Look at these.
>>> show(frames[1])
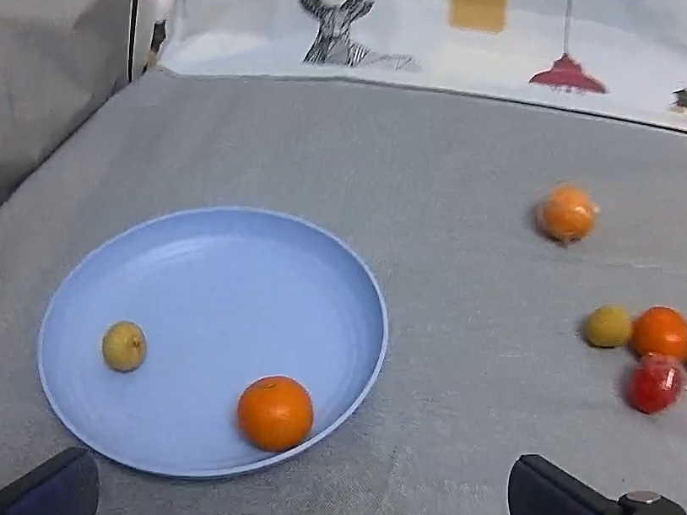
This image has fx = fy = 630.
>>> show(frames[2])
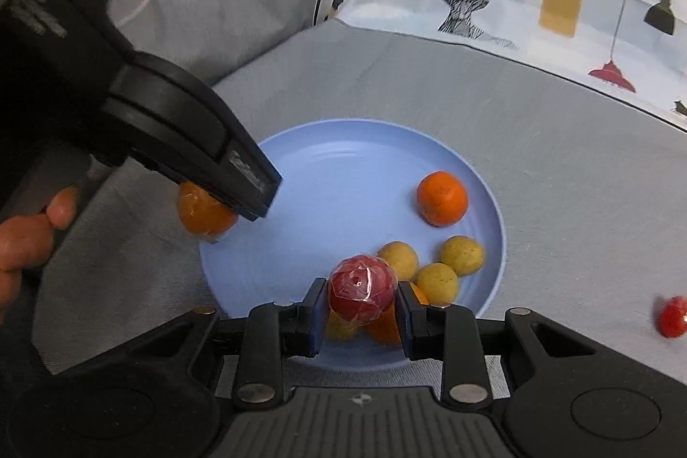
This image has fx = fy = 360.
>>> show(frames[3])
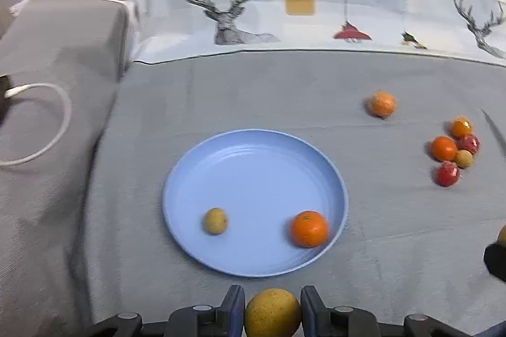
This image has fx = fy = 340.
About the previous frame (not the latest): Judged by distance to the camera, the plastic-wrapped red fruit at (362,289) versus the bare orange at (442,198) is closer.
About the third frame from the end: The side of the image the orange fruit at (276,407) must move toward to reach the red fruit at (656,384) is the right.
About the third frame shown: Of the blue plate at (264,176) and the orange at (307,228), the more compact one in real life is the orange.
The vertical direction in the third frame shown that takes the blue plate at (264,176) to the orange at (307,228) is down.
